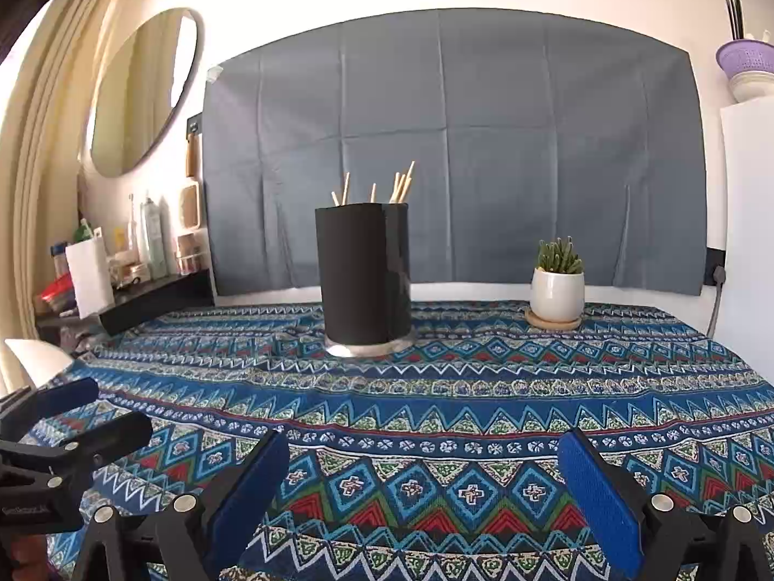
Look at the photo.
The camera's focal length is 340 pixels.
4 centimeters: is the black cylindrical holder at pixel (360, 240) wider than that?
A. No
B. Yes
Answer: B. Yes
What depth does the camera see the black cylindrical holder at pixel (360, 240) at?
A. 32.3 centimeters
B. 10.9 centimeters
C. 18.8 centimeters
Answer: A. 32.3 centimeters
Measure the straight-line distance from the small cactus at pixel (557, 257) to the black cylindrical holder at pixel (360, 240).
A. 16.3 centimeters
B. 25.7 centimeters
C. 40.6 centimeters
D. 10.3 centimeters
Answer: B. 25.7 centimeters
